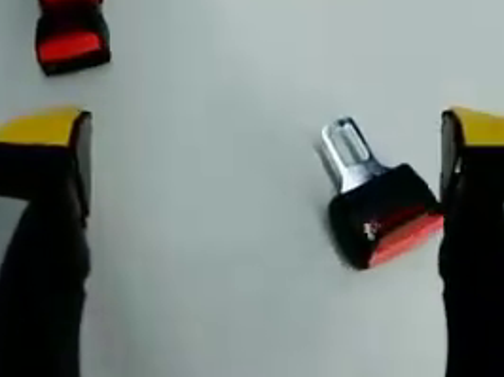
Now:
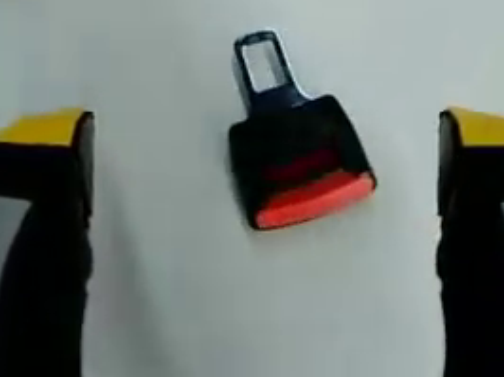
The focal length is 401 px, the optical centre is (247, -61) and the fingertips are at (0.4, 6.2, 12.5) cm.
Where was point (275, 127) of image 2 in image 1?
[368, 192]
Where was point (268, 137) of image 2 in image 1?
[365, 200]
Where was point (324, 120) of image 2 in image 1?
[406, 182]
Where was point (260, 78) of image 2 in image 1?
[344, 155]
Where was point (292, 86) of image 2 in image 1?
[373, 159]
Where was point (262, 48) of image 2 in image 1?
[342, 131]
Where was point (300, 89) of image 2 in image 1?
[379, 161]
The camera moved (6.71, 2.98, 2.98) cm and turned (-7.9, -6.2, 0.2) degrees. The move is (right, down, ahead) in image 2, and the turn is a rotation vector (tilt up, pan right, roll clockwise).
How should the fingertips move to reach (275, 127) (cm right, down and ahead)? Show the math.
Match in image 1: (368, 192)
Lens distortion: too large to triangulate
Depth by eye ≈ 13.9 cm
Right of the camera ≈ 1.1 cm
Down from the camera ≈ 7.1 cm
Offset = (right, down, depth) - fingertips = (1.1, 7.1, 13.9) - (0.4, 6.2, 12.5) = (0.7, 0.9, 1.4) cm
Between the fingers? maybe
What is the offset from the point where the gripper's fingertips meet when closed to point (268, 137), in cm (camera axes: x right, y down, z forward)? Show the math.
Match in image 1: (365, 200)
Lens distortion: too large to triangulate
Depth by eye ≈ 13.6 cm
Right of the camera ≈ 0.8 cm
Down from the camera ≈ 7.3 cm
Offset = (right, down, depth) - fingertips = (0.8, 7.3, 13.6) - (0.4, 6.2, 12.5) = (0.4, 1.1, 1.1) cm
Between the fingers? maybe
